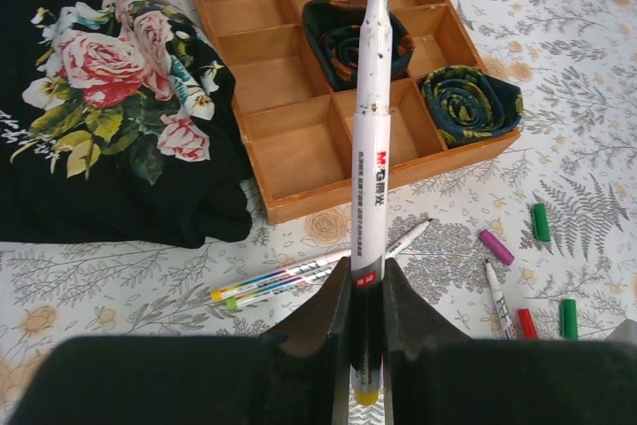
Question: Not the length, the width: how wide is the black flowered cloth seen at [473, 102] (cm)? Just the number.
Answer: 9.2

Question: Estimate depth: the black flowered cloth seen at [473, 102]. (Unit: cm) Just the number.
Answer: 39.7

Question: Please determine how far apart the wooden compartment tray seen at [294, 114] and the small red plastic cap seen at [525, 316] are. (Unit: cm) Just the number.
Answer: 29.5

